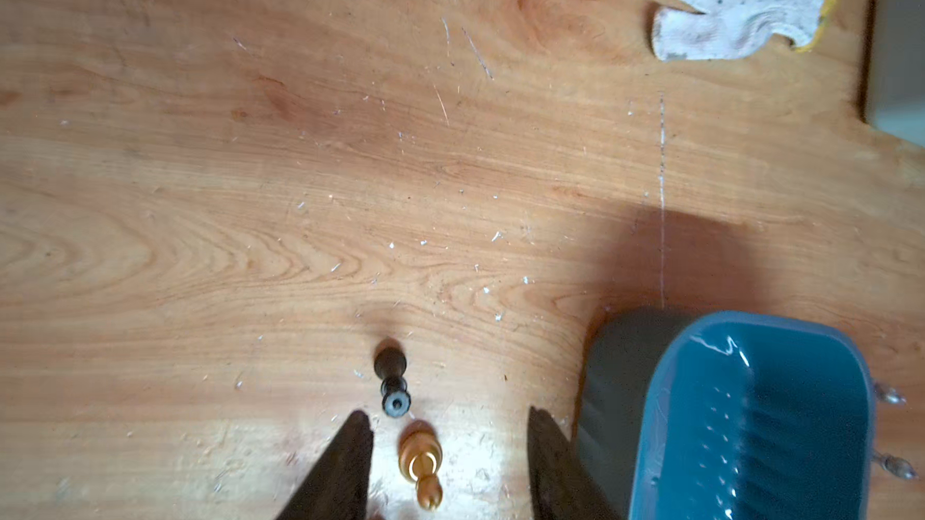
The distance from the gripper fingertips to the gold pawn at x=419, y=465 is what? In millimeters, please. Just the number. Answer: 120
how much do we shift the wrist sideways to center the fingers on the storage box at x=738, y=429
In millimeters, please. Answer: right 217
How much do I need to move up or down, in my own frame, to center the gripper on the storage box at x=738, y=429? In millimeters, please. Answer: down 153
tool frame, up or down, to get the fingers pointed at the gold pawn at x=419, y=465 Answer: down
